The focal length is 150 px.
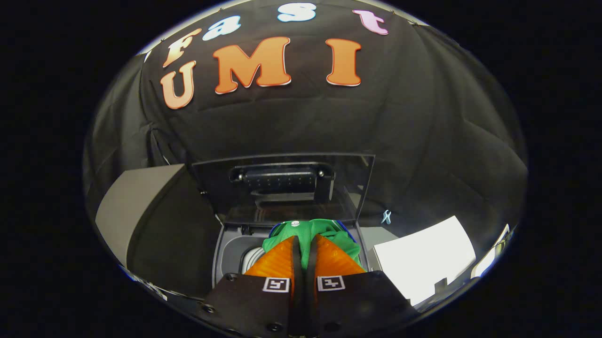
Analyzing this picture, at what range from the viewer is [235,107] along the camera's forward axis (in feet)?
1.960

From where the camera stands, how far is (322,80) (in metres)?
0.558

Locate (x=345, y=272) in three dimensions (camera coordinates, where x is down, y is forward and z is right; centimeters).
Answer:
(7.4, 7.2, 2.6)

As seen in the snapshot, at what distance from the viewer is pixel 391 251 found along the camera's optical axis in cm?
41.7

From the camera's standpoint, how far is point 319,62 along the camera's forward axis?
49.7 cm

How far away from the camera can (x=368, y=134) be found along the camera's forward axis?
0.740 m

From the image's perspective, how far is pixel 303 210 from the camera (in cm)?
36.0

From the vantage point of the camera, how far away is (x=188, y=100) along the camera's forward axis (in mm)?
514

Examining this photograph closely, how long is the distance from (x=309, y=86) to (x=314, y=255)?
0.696m

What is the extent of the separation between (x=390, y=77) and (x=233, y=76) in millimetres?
771

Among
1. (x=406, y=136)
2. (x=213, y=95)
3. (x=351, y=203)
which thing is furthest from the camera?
(x=406, y=136)

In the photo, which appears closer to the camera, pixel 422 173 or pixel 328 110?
pixel 328 110

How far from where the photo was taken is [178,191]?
240 mm

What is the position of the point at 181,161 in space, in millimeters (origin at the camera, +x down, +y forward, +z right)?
(-77, 767, -838)

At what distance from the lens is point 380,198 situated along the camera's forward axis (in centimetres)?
102.4

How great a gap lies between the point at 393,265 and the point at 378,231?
0.960m

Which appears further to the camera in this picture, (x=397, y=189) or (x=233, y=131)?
(x=397, y=189)

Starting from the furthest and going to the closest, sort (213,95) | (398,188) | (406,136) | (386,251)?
(398,188) → (406,136) → (213,95) → (386,251)

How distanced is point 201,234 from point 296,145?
0.618 metres

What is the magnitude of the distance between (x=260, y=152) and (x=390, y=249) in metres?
0.795

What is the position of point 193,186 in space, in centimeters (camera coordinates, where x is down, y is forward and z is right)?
(4.3, 30.3, -28.2)

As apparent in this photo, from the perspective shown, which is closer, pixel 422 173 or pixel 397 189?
pixel 422 173

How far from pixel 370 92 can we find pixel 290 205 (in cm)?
69.4
